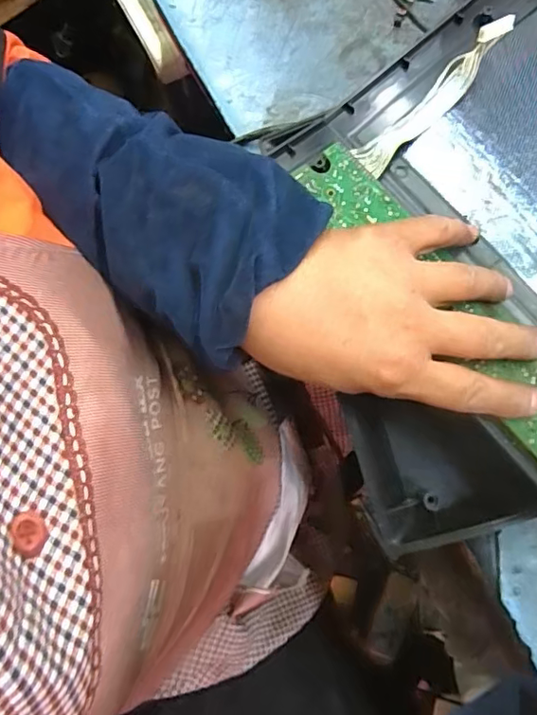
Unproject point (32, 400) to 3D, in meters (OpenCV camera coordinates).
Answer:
(-0.103, 0.016, 0.250)

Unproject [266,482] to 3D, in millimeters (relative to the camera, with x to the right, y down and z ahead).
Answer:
(-1, 88, 431)

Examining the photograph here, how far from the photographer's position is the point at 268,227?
10.93 inches

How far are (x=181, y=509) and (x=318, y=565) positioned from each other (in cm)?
35.9

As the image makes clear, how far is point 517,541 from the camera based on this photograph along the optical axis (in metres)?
0.375

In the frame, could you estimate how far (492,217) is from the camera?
1.160 feet

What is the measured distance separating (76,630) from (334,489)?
20.74 inches

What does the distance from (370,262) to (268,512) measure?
234 millimetres

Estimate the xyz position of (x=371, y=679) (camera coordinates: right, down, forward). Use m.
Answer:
(0.109, 0.329, 0.651)

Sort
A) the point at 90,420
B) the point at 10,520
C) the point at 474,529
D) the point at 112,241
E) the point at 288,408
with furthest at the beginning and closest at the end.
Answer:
the point at 288,408, the point at 474,529, the point at 112,241, the point at 90,420, the point at 10,520

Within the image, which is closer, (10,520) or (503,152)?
(10,520)

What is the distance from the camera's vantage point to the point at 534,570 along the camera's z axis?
0.372 meters

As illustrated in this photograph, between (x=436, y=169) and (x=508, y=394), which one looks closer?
(x=508, y=394)

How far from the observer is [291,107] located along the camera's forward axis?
16.26 inches

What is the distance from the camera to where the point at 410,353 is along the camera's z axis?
281mm

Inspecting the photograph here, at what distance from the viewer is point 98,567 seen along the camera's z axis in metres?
0.255

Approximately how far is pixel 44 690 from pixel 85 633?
0.084 feet

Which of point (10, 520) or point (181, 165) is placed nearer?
point (10, 520)

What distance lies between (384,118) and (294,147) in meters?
0.067

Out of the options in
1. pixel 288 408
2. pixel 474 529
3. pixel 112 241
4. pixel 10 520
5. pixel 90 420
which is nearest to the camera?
pixel 10 520

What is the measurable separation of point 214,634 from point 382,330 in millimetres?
371

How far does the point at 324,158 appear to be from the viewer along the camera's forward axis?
345 mm

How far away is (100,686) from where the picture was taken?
10.18 inches
